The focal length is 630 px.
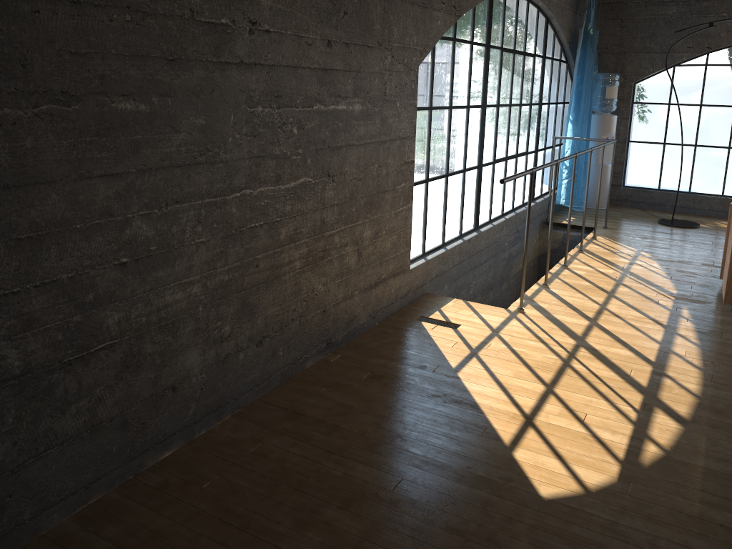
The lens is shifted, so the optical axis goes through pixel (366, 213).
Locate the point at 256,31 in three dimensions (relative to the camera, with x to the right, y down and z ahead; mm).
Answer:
(-398, -665, 2303)

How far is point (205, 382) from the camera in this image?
230 cm

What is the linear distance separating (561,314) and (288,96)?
2113 mm

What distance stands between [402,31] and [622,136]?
15.2 feet

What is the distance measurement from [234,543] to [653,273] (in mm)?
3729

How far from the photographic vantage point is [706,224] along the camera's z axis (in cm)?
633

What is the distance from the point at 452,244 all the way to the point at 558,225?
2.51 meters

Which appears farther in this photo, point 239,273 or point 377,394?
point 377,394

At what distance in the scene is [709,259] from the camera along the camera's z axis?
4.96 metres

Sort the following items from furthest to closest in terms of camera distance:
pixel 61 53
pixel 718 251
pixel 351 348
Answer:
pixel 718 251
pixel 351 348
pixel 61 53

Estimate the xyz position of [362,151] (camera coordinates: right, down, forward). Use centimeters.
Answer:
(-2, -30, 307)

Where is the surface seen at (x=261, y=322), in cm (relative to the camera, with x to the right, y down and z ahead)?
(-42, 44, 254)

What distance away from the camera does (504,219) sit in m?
5.24

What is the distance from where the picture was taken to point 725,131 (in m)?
19.2

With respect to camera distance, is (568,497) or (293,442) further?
(293,442)

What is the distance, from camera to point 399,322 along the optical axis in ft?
11.4

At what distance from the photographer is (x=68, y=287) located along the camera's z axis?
1.76 m

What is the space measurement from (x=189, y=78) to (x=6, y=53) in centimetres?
60

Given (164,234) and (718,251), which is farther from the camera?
(718,251)

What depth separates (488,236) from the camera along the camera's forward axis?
193 inches

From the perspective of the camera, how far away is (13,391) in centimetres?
166

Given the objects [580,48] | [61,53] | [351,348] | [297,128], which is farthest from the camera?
[580,48]

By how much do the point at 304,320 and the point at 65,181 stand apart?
1351mm
